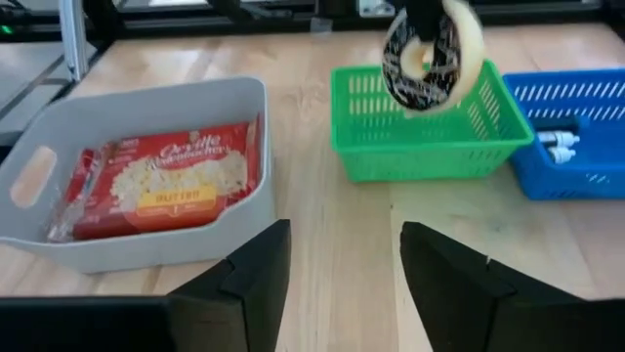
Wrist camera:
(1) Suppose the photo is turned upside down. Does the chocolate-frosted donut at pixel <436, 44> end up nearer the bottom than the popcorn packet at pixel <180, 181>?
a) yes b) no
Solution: a
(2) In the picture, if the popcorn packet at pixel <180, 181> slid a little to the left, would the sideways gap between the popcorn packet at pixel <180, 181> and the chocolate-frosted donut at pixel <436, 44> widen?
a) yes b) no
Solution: a
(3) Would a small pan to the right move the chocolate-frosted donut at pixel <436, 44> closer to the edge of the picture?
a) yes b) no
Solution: b
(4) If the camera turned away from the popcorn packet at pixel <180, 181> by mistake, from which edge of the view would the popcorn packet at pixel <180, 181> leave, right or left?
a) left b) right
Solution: a
